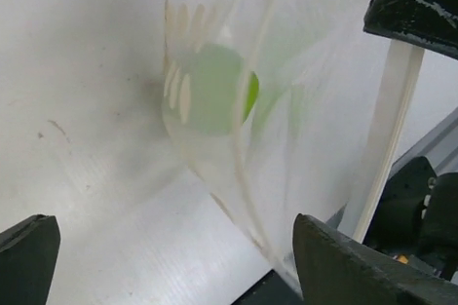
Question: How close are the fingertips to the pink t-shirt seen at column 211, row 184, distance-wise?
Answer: Can't see any pink t-shirt

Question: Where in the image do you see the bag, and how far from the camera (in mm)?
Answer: column 286, row 61, 445 millimetres

